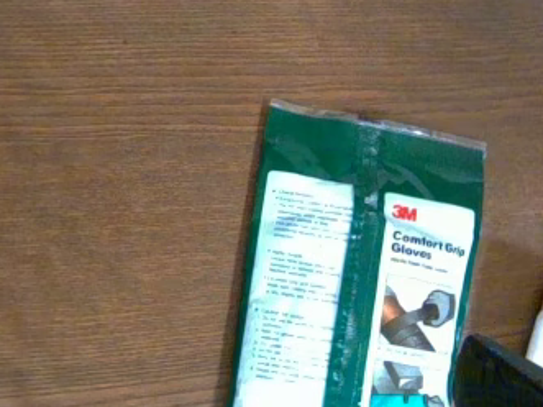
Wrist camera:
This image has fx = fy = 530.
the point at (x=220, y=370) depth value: 12 inches
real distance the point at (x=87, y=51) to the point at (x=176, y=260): 5 inches
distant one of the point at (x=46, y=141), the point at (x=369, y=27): the point at (x=369, y=27)
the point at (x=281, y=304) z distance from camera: 12 inches
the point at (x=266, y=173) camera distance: 13 inches
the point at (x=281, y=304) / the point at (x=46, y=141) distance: 7 inches
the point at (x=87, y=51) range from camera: 12 inches
